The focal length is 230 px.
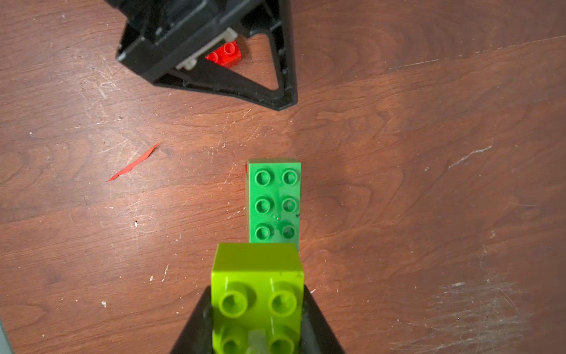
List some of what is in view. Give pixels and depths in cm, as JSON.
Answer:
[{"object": "lime-green square studded plastic brick", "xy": [257, 272], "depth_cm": 8.0}, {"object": "dark green oblong brick", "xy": [274, 203], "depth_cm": 14.2}]

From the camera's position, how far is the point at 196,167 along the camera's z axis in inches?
8.66

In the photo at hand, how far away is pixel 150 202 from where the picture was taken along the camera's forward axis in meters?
0.218

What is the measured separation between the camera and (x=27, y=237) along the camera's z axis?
0.201 m

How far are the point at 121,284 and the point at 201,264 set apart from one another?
0.285 feet

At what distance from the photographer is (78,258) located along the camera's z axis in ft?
0.707

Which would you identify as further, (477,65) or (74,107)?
(477,65)

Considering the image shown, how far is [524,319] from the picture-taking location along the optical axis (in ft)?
1.131

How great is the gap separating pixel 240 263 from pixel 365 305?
262mm

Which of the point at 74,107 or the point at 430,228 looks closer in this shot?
the point at 74,107

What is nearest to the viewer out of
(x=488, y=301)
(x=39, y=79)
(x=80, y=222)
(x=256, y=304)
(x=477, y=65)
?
(x=256, y=304)

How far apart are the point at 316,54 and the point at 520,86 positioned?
22.4 cm

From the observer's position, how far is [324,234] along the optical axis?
263 mm

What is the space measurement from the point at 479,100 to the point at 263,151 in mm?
235

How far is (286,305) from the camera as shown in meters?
0.083

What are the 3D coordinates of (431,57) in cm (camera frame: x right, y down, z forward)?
(14.7, -11.2, 24.4)

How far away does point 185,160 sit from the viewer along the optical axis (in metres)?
0.217

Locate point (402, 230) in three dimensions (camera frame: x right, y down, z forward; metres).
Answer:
(0.133, 0.056, 0.281)
